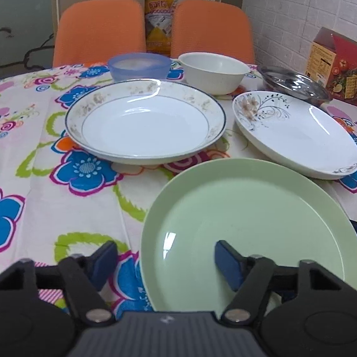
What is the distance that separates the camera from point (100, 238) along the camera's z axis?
16.4 cm

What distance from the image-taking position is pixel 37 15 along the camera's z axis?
95.0 centimetres

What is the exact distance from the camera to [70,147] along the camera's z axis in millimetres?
237

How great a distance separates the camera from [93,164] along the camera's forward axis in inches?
8.68

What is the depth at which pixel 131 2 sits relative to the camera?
0.698 metres

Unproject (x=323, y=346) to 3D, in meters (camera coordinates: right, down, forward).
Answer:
(0.037, 0.041, 0.040)

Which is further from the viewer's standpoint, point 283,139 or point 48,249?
point 283,139

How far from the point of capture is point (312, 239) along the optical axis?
0.578 feet

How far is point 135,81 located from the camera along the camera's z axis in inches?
12.10

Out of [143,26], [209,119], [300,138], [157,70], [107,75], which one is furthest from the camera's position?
[143,26]

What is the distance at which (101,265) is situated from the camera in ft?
0.373

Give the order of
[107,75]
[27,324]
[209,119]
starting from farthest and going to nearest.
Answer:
[107,75] > [209,119] > [27,324]

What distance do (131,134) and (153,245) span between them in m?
0.144

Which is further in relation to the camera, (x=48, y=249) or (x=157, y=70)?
(x=157, y=70)

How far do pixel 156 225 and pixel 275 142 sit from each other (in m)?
0.191

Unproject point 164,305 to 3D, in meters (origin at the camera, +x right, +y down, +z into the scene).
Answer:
(-0.008, 0.075, 0.127)

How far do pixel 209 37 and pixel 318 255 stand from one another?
936mm

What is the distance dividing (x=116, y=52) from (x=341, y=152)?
2.649ft

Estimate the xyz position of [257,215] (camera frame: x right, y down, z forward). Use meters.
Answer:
(0.067, 0.031, 0.192)

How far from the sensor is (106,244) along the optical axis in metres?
0.133

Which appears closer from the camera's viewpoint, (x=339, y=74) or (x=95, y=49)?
(x=339, y=74)

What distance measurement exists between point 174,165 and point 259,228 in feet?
0.325

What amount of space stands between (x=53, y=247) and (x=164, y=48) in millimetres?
1231
